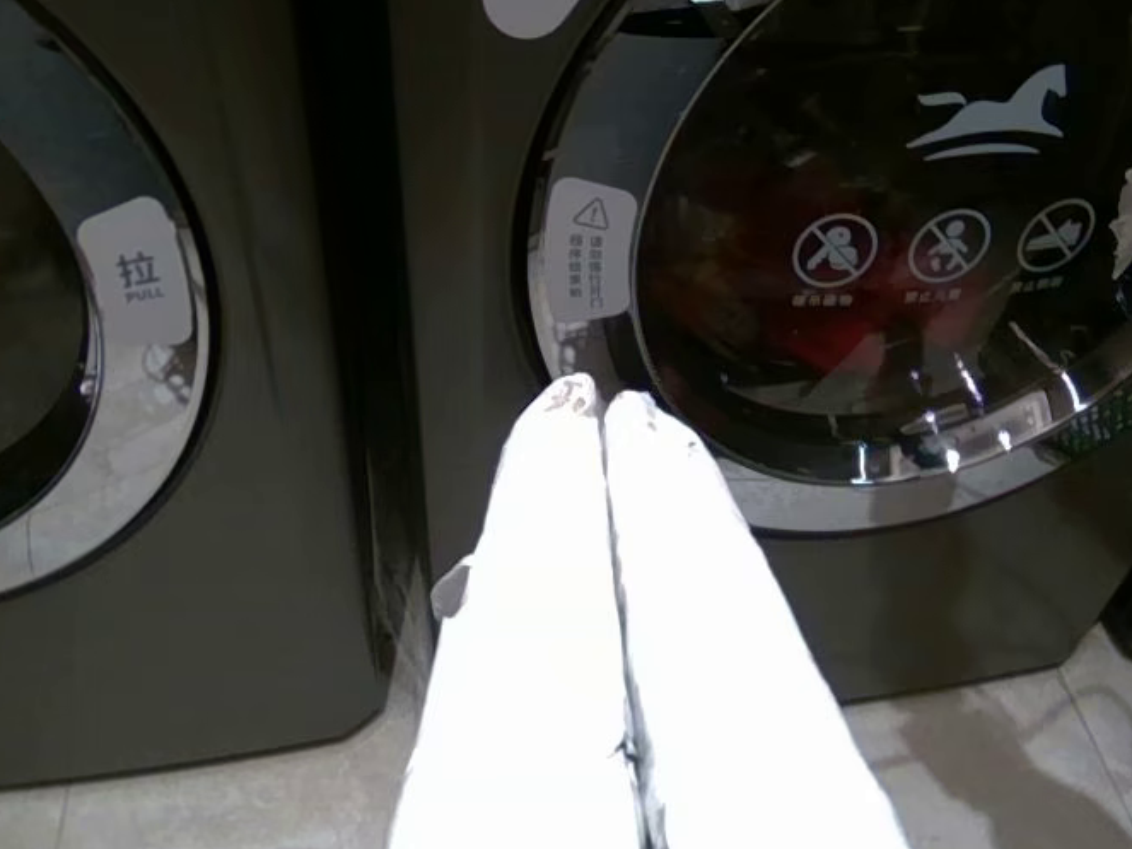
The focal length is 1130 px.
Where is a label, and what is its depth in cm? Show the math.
Pixel: (128, 238)
Opposite edges: (94, 290), (184, 263)
Size in the image = sqrt((184 - 94)^2 + (290 - 263)^2) = 94 px
Physical size: about 5.6 cm
Depth = focal length * physical size / size in the image = 1130 * 5.6 / 94 = 67.3 cm
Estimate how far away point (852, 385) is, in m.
0.813
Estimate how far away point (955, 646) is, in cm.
107.6
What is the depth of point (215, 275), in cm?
68.5
